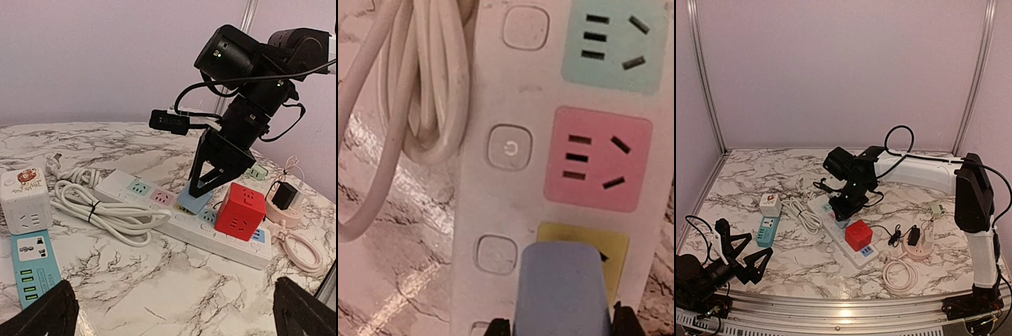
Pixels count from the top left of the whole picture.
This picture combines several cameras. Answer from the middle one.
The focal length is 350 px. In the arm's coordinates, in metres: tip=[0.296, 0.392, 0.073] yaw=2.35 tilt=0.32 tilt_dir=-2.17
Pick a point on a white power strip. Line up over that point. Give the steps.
White power strip: pixel (492, 64)
Going straight down, the gripper lands at: (550, 332)
Error right in the picture ≈ -0.022 m
Error up in the picture ≈ 0.079 m
Picture right, in the arm's axes = (cos(yaw), sin(yaw)) = (cos(2.35), sin(2.35)) = (-0.703, 0.711)
Picture up, in the arm's axes = (-sin(yaw), cos(yaw)) = (-0.711, -0.703)
Move = error right * picture right + error up * picture up = -0.022 * (-0.703, 0.711) + 0.079 * (-0.711, -0.703) = (-0.041, -0.071) m
Target = tip + move = (0.296, 0.392) + (-0.041, -0.071) = (0.255, 0.321) m
Length of the move = sqrt((-0.041)^2 + (-0.071)^2) = 0.082 m
Already lined up (within 0.02 m)? 0.082 >= 0.02, so no
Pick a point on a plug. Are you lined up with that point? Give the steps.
Plug: pixel (562, 310)
Going straight down, the gripper lands at: (550, 332)
Error right in the picture ≈ 0.003 m
Error up in the picture ≈ 0.012 m
Picture right, in the arm's axes = (cos(yaw), sin(yaw)) = (cos(2.35), sin(2.35)) = (-0.703, 0.711)
Picture up, in the arm's axes = (-sin(yaw), cos(yaw)) = (-0.711, -0.703)
Move = error right * picture right + error up * picture up = 0.003 * (-0.703, 0.711) + 0.012 * (-0.711, -0.703) = (-0.011, -0.006) m
Target = tip + move = (0.296, 0.392) + (-0.011, -0.006) = (0.285, 0.386) m
Length of the move = sqrt((-0.011)^2 + (-0.006)^2) = 0.013 m
Lined up (within 0.02 m)? 0.013 < 0.02, so yes
